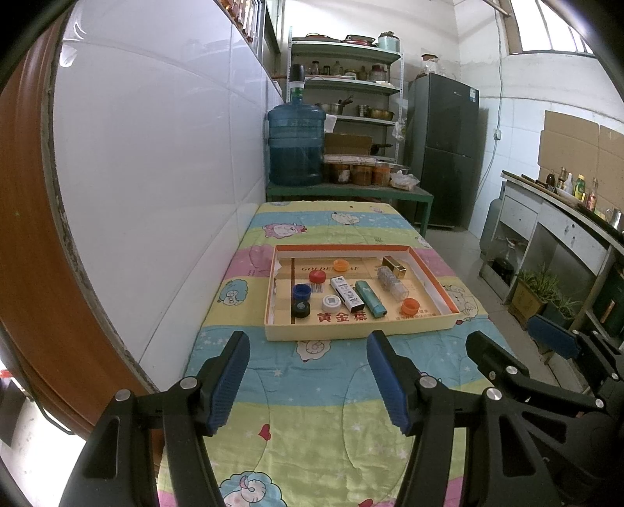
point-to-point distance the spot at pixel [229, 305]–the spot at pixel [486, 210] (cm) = 244.2
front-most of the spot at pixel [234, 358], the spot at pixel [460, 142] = spot at pixel [234, 358]
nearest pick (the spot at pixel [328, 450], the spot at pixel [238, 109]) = spot at pixel [328, 450]
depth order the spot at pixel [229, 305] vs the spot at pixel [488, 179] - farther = spot at pixel [488, 179]
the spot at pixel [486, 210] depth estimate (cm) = 181.3
